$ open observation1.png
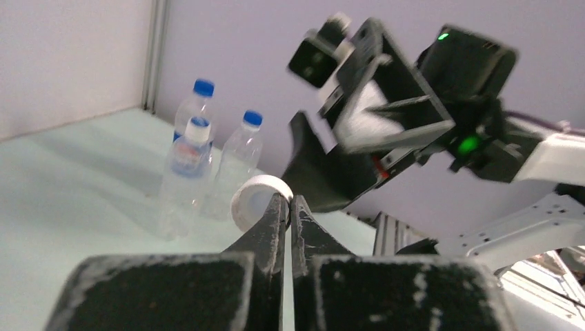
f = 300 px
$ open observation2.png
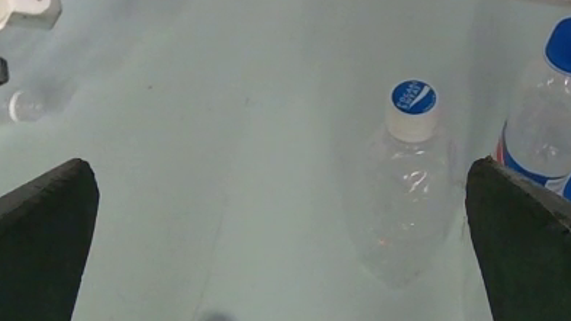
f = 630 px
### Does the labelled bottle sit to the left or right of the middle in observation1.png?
left

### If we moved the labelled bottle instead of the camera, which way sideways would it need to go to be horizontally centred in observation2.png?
left

